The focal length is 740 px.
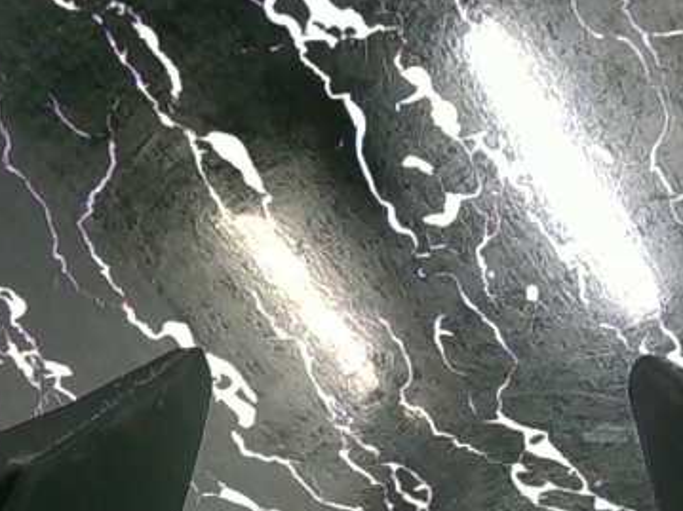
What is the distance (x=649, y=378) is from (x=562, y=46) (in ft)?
0.52

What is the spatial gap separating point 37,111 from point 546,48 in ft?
0.58

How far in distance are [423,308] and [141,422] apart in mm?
178

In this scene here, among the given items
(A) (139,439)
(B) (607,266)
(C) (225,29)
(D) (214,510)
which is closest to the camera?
(A) (139,439)

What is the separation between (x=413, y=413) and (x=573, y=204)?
10.5cm

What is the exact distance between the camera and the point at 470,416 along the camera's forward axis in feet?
0.98

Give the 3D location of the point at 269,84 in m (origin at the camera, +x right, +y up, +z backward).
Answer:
(-0.024, 0.059, -0.260)

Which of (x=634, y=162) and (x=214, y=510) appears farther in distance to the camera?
(x=214, y=510)

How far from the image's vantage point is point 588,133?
10.49 inches

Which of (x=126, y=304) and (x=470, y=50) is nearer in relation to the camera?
(x=470, y=50)

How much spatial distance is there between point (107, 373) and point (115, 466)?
7.52 inches

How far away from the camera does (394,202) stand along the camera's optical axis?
273 millimetres

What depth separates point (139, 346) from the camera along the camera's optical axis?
28.8 centimetres

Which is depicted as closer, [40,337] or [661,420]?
[661,420]

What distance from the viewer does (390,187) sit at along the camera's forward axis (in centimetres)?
27.2

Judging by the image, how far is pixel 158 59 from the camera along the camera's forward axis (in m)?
0.26

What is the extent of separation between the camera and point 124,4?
0.829 feet

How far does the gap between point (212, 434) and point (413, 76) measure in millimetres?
159

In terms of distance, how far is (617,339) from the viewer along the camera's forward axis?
29.1 centimetres

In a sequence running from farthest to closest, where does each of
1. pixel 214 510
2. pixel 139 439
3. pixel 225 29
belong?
pixel 214 510
pixel 225 29
pixel 139 439

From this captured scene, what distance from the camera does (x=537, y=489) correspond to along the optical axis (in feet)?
1.02

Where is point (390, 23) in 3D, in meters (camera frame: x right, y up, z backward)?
(0.017, 0.079, -0.255)

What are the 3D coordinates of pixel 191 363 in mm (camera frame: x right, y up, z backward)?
(-28, -21, -145)
